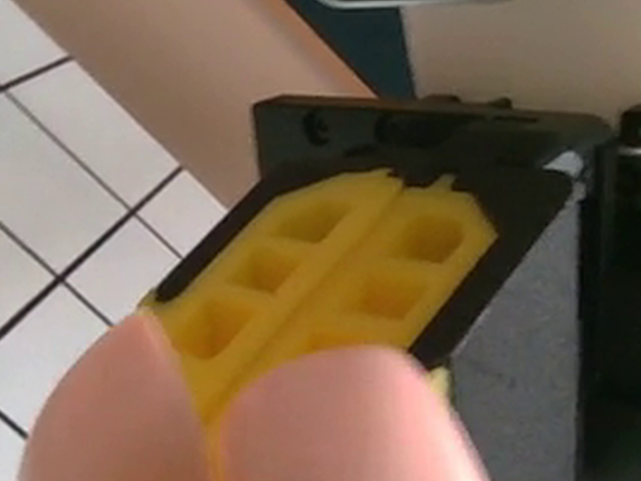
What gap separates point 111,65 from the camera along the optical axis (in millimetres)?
711

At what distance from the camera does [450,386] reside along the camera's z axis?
0.106m

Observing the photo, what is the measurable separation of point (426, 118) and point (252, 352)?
6.0cm

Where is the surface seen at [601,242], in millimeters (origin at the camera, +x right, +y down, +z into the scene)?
(43, 0, 144)

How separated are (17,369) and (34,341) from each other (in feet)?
0.072

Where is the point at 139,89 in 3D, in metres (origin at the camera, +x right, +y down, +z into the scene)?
(-0.132, -0.109, 0.713)

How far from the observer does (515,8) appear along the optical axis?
15.6 centimetres

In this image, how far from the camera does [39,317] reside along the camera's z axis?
44.4 centimetres

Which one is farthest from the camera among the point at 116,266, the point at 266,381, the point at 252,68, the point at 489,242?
the point at 252,68

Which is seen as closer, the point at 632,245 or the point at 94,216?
the point at 632,245

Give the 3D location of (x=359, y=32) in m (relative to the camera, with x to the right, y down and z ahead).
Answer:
(0.028, -0.143, 0.675)

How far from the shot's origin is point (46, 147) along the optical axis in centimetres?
54.5

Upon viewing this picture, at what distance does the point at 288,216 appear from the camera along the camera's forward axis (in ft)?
0.463

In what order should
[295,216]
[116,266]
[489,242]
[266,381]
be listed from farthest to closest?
[116,266] → [295,216] → [489,242] → [266,381]

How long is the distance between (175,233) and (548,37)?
44.7 cm

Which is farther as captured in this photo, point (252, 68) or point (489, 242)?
point (252, 68)

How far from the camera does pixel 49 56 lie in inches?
24.34

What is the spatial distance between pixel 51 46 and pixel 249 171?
16.7 cm

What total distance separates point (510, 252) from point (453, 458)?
0.131 feet

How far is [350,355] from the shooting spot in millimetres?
91

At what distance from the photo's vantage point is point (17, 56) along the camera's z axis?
0.591 m

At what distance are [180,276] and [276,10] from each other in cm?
56.8

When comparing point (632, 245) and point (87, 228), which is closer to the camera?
point (632, 245)
